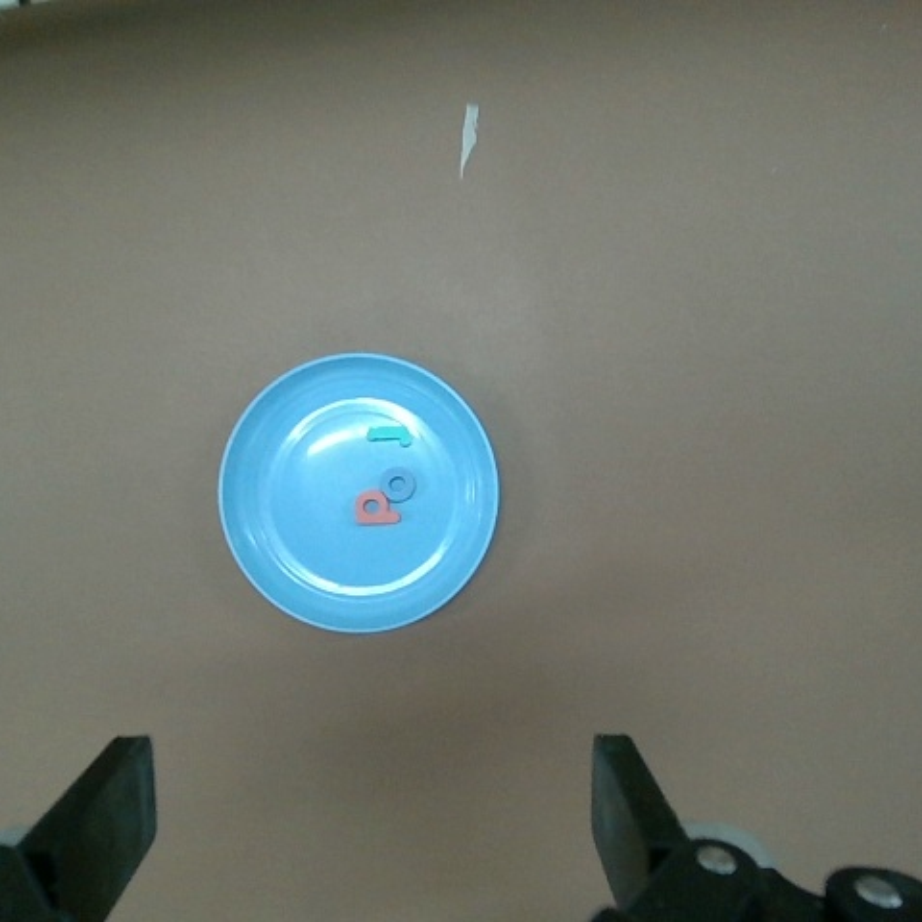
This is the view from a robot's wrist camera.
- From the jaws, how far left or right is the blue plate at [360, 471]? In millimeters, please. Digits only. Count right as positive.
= -36
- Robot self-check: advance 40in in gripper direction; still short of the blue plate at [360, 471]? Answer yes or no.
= no
